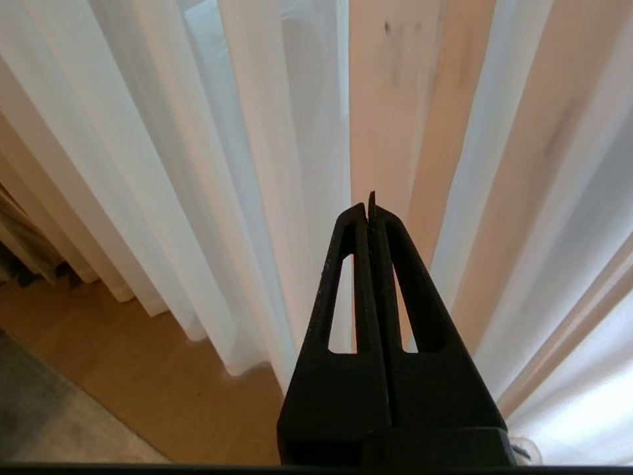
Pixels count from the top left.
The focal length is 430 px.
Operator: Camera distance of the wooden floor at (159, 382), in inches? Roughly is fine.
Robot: 50 inches
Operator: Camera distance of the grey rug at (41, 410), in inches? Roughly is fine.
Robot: 49 inches
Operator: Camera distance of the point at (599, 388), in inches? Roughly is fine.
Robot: 29 inches
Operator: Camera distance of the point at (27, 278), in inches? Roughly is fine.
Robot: 61 inches
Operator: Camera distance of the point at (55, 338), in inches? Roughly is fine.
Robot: 55 inches
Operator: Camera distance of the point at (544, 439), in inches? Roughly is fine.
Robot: 39 inches
